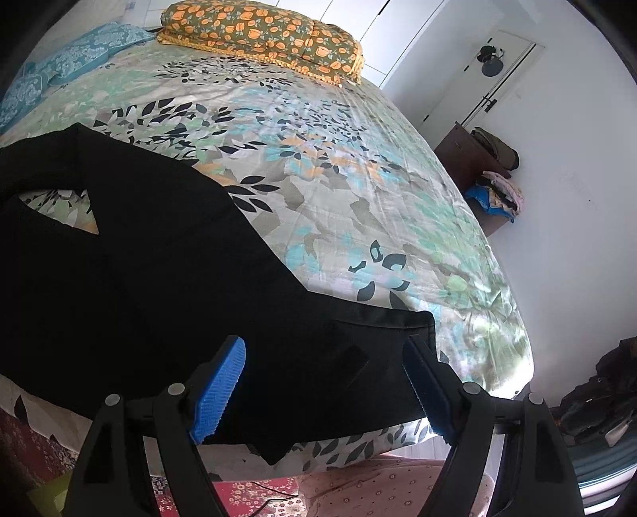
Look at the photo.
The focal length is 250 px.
- Where in the image can you see the bed?
- <358, 207>
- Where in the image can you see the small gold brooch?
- No small gold brooch in this image.
- Locate a dark wooden cabinet with one point.
- <473, 167>
